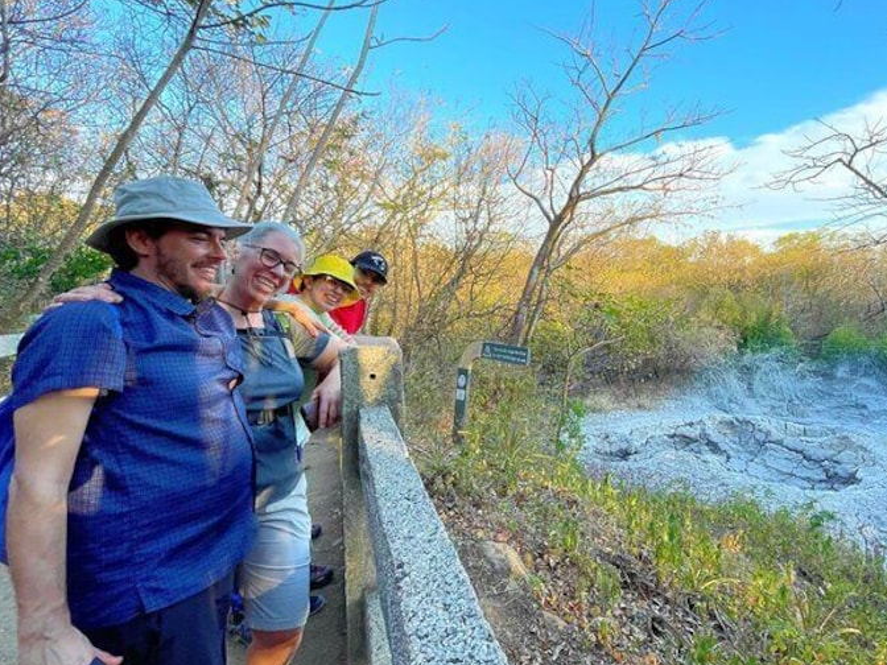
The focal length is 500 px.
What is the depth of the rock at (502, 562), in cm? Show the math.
Opposite edges: (487, 540), (519, 579)
Real size ~ 28.9 cm
Size in pixels = sqrt((519 - 487)**2 + (579 - 540)**2) = 50 px
Depth = focal length * real size / size in pixels = 500 * 28.9 / 50 = 289.0 cm
